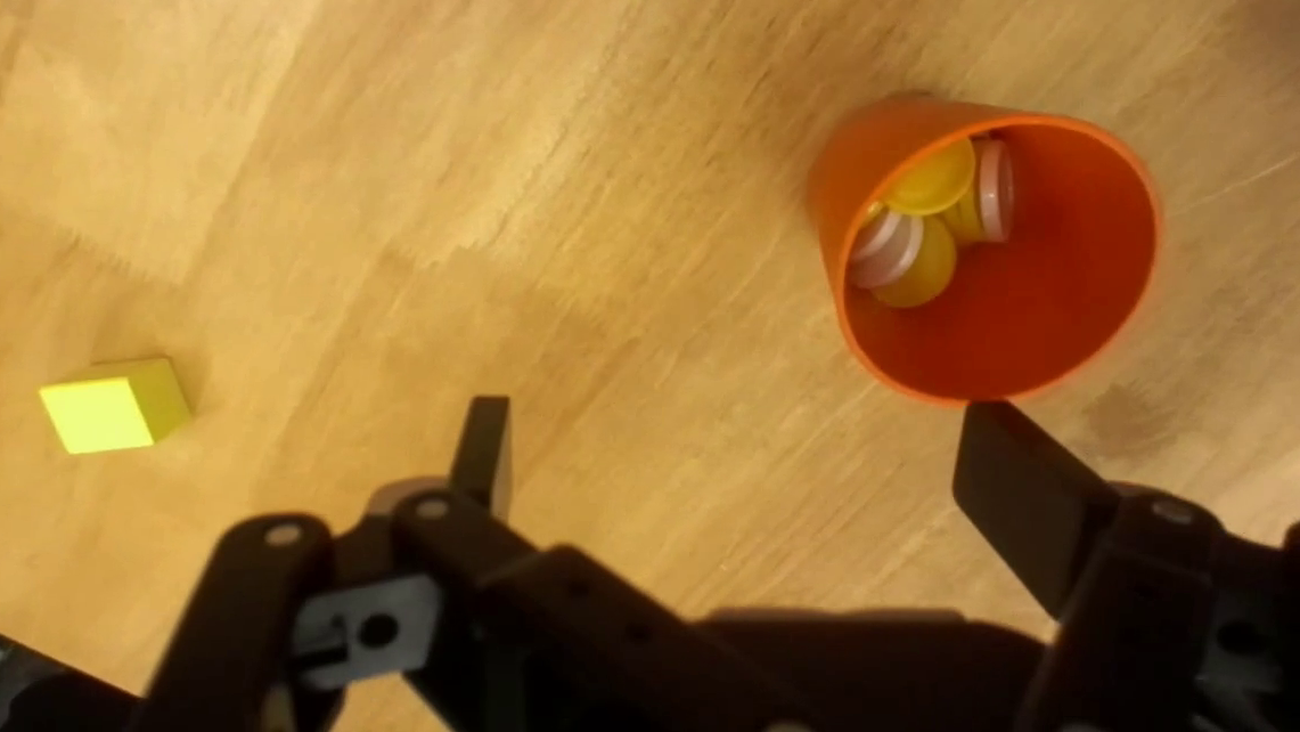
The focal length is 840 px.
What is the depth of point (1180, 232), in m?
0.286
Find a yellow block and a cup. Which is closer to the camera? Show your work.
Yellow block: at (114, 409), depth ≈ 30.3 cm
Cup: at (1048, 289), depth ≈ 23.3 cm
Comparison: 23.3 < 30.3
Closer to the camera: cup
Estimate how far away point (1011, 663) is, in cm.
8.9
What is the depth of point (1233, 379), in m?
0.309
